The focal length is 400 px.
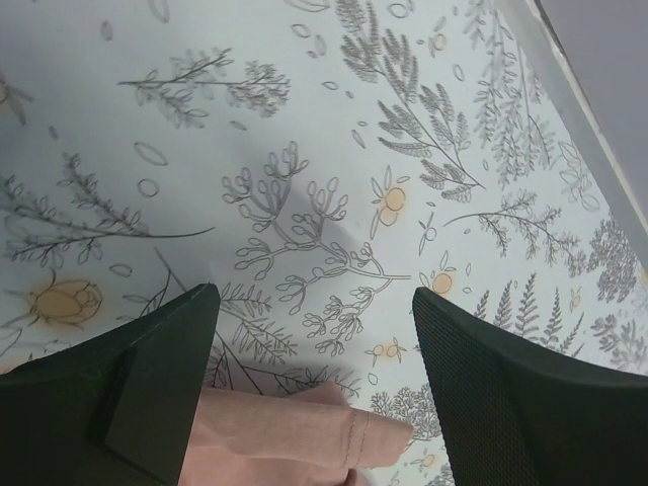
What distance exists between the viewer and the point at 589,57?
191mm

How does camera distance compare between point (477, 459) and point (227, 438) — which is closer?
point (477, 459)

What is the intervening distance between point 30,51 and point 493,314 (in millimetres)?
239

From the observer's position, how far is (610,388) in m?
0.05

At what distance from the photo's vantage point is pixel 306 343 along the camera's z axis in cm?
18.0

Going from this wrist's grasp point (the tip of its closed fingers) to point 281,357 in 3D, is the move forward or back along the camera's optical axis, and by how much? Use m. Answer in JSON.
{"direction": "forward", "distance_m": 0.028}

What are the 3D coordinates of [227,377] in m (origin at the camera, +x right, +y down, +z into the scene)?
(-0.038, 0.056, 0.169)

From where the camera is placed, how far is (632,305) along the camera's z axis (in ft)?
0.97

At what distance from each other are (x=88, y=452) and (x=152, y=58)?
0.11m

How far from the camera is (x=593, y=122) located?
0.22 metres

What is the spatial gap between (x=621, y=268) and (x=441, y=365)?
0.779 ft

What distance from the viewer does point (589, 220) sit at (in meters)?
0.24

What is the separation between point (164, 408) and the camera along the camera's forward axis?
10.0cm

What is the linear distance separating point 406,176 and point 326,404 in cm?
10.8

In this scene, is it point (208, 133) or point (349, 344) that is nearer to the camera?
point (208, 133)

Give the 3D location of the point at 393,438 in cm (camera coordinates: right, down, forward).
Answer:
(3.3, 8.2, 16.9)

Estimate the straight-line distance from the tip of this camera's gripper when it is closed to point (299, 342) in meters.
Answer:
0.04

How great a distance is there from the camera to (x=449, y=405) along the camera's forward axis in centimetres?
11.0

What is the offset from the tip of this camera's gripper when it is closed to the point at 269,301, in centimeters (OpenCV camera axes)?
(-1.8, 0.5, 1.7)

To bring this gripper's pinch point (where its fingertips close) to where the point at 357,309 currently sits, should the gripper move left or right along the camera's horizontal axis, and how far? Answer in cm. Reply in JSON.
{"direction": "right", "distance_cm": 2.1}

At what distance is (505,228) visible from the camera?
0.21 m

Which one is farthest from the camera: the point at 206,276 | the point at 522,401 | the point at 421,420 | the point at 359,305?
the point at 421,420

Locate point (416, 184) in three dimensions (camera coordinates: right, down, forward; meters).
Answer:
(0.046, -0.028, 0.180)

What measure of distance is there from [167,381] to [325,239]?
0.286 feet

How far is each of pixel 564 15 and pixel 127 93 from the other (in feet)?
0.63

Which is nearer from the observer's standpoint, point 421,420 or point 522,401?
point 522,401

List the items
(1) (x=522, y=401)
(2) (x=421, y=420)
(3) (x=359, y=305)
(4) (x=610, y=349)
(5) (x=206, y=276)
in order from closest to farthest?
1. (1) (x=522, y=401)
2. (5) (x=206, y=276)
3. (3) (x=359, y=305)
4. (2) (x=421, y=420)
5. (4) (x=610, y=349)
